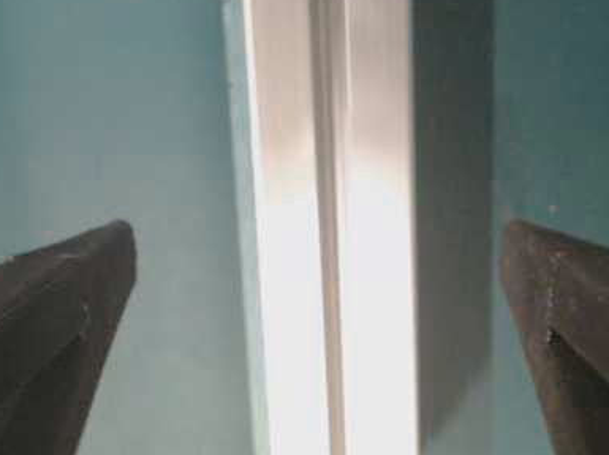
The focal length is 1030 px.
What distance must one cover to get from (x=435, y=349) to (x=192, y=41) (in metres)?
0.094

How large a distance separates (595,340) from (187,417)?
16.0 cm

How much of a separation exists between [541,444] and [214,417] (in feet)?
0.270

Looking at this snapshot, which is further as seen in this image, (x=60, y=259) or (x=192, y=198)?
(x=192, y=198)

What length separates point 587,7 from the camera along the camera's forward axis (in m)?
0.220

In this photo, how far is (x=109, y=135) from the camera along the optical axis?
23.5 cm

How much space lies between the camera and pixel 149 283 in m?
0.249

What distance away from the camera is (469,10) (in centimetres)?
22.2

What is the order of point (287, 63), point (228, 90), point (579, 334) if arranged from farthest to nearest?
point (228, 90) > point (287, 63) > point (579, 334)

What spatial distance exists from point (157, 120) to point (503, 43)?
7.9 centimetres

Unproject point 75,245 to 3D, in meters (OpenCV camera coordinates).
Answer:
(-0.031, 0.002, 0.138)

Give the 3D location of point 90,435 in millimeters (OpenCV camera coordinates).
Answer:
(-54, 53, 264)

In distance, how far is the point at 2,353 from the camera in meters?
0.113

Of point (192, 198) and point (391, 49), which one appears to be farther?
point (192, 198)

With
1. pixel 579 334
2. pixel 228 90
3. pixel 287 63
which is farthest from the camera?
pixel 228 90

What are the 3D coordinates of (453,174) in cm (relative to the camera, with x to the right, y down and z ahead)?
(3.4, -1.2, 23.5)

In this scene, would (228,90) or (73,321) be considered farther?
(228,90)

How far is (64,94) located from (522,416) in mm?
135

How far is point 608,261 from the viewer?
0.125 meters

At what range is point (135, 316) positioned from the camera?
0.827ft

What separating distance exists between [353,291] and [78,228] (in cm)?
8.2

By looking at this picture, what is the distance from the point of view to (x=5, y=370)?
113 millimetres

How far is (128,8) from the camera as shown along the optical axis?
22.5cm
